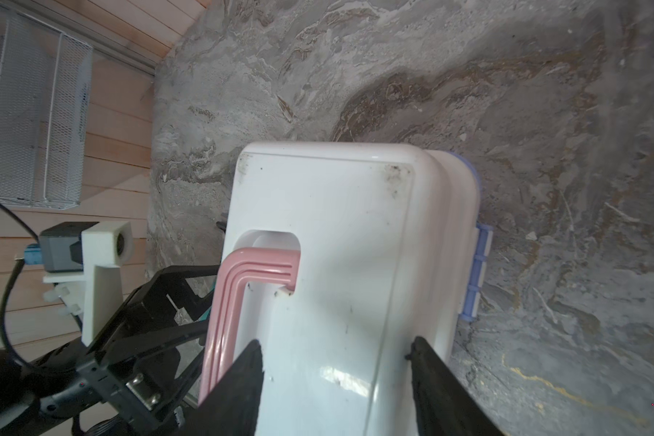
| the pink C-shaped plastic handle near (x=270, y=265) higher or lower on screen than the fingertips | higher |
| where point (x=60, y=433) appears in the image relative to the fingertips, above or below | below |
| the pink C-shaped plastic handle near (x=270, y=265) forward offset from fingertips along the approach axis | 4.6 centimetres |
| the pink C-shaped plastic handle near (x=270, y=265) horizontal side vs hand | left |
